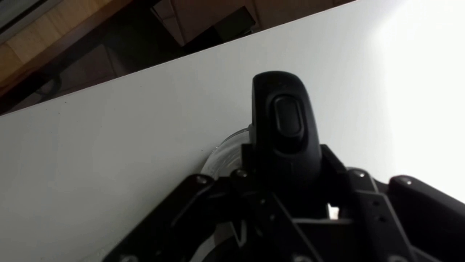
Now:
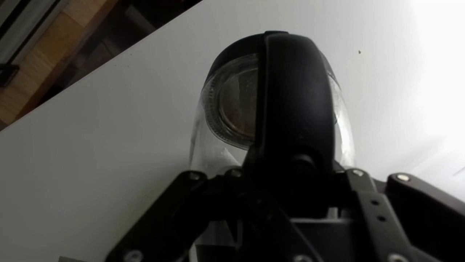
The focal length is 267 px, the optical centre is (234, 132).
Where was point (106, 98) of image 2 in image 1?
[27, 140]
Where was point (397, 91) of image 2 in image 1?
hidden
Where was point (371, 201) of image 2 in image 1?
on the gripper
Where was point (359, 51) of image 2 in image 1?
hidden
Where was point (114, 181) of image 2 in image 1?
[11, 229]
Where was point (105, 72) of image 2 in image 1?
[33, 112]
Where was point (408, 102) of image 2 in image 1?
hidden
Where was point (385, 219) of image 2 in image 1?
on the gripper
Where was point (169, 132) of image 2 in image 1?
[84, 192]
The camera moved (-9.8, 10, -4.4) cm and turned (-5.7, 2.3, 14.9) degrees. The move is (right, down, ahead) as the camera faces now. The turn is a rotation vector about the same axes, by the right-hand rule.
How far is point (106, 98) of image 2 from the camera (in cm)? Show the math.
Same point in image 1: (27, 140)
Lens distortion: small
With the camera's turn undone = (27, 140) rotated by (5.7, -2.3, -14.9) degrees = (17, 169)
Shift in x = 17 - 106 = -89 px
Pixels from centre = 17 - 234 = -217 px
Depth = (focal length × move right - pixels from centre × move ahead) / shift = (267 × (-9.8) - (-217) × (-4.4)) / (-89) = (-2616.6 - 954.8) / (-89) = -3571.4 / (-89) = 40.1 cm
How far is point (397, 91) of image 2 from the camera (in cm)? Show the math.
Same point in image 1: hidden, so can't triangulate
Estimated depth ≈ 44.1 cm
